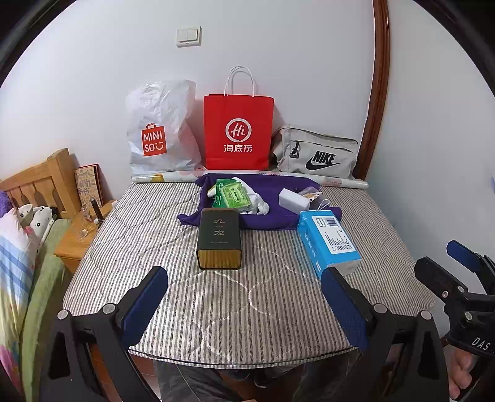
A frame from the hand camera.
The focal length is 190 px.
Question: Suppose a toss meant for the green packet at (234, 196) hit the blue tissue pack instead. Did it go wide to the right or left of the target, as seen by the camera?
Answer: right

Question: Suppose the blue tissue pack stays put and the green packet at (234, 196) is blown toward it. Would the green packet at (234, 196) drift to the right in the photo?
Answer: yes

